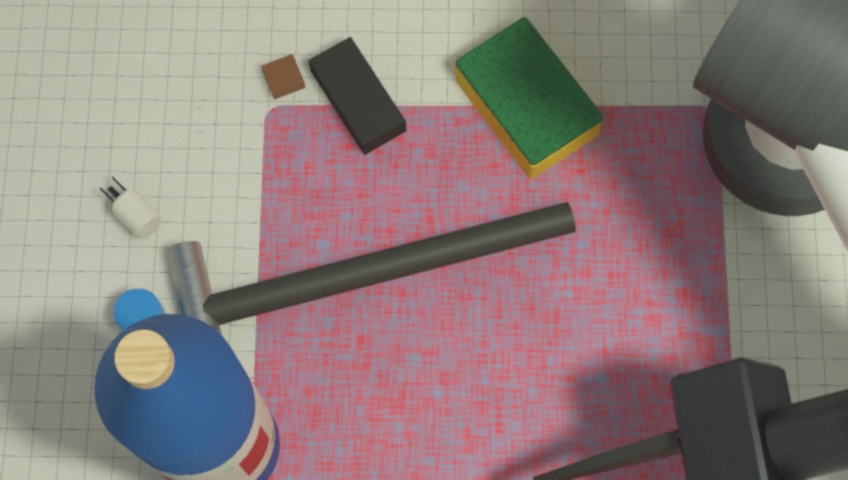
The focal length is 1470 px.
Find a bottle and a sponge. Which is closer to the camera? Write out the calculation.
Bottle: at (185, 402), depth ≈ 84.5 cm
Sponge: at (528, 97), depth ≈ 114.5 cm
Comparison: 84.5 < 114.5
Closer: bottle
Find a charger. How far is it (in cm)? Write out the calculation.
Position in the image: (134, 211)
Edge pixels: (118, 218), (141, 195)
Span in the image = √((141 - 118)² + (218 - 195)²) = 33 px
Physical span ≈ 2.5 cm
Depth = focal length × physical span / span in the image = 1470 × 2.5 / 33 = 111.4 cm
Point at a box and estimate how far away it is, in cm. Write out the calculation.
Position in the image: (357, 95)
Edge pixels: (328, 49), (387, 141)
Span in the image = √((387 - 328)² + (141 - 49)²) = 109 px
Physical span ≈ 8.8 cm
Depth = focal length × physical span / span in the image = 1470 × 8.8 / 109 = 118.7 cm
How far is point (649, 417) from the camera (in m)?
1.11
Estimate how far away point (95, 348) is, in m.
1.13
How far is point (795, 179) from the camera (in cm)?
112.7
